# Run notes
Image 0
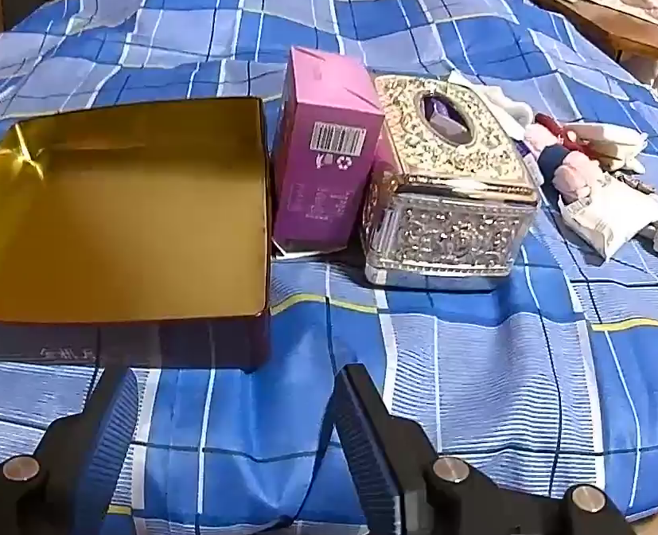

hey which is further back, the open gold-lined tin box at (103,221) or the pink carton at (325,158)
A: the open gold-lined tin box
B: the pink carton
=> A
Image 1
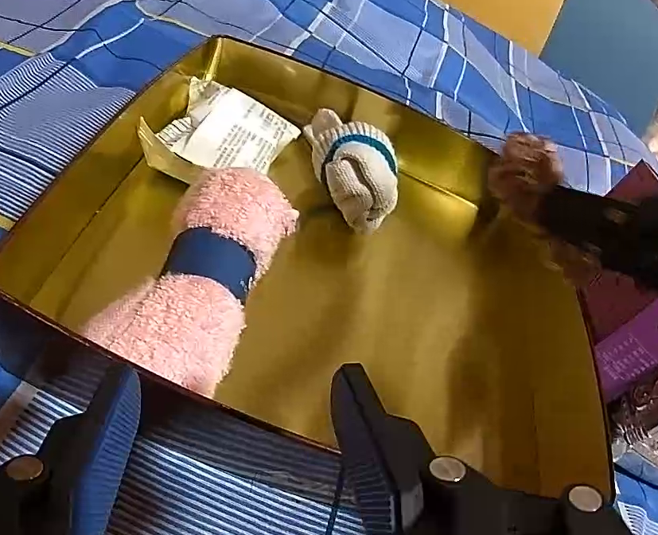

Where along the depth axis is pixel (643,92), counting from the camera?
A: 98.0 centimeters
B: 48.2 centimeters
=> A
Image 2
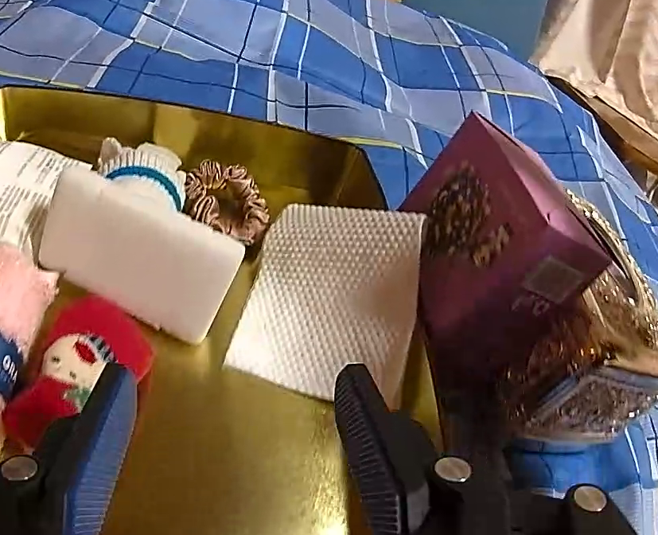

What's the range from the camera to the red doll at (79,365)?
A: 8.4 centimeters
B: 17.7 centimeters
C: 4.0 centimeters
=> B
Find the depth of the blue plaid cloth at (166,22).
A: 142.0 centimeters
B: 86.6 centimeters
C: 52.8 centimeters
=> C
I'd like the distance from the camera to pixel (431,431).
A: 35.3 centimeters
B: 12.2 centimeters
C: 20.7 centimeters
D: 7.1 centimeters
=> C
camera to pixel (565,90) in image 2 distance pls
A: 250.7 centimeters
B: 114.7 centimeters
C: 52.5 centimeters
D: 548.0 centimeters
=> B
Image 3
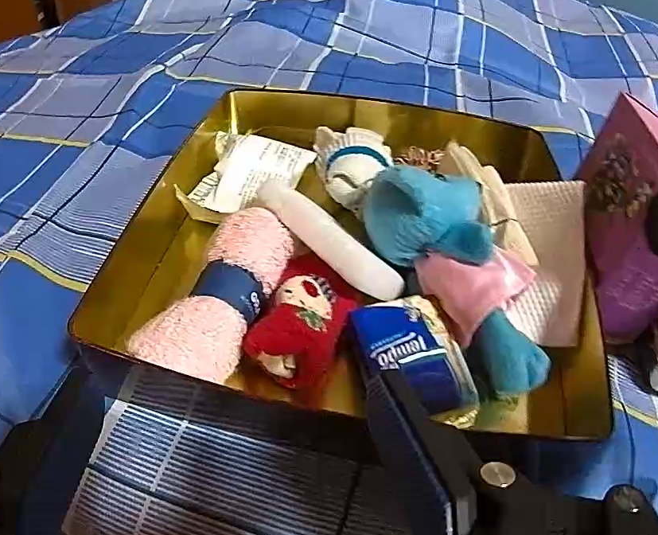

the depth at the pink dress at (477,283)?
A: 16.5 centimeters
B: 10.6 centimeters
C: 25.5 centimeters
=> C
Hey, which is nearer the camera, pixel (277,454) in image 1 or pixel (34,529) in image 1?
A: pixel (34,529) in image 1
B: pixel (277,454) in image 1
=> A
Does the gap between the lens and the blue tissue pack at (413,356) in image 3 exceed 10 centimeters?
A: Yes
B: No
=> A
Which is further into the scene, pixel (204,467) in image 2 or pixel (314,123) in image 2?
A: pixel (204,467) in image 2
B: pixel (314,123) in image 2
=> B
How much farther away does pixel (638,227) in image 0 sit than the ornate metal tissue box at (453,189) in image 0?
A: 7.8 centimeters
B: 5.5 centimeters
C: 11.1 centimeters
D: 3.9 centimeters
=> C
